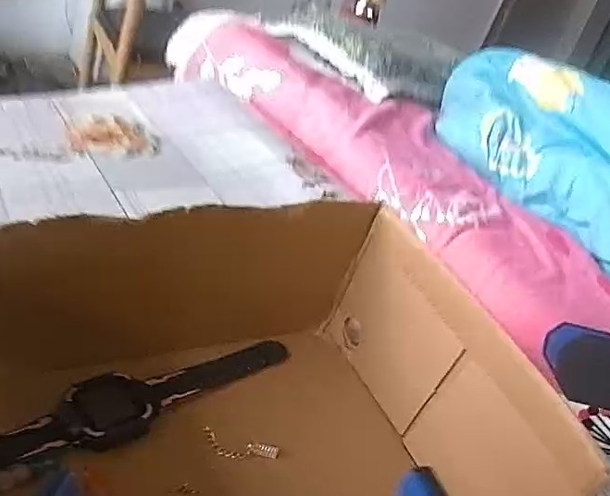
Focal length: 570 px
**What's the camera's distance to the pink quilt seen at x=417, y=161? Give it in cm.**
69.1

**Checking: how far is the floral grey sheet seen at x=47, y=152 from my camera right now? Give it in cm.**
50.8

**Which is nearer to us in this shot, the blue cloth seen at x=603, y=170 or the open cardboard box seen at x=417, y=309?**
open cardboard box

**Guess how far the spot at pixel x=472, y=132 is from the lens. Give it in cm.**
78.6

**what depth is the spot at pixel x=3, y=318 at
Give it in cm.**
26.0

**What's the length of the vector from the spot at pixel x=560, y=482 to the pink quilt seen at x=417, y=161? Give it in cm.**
48.8

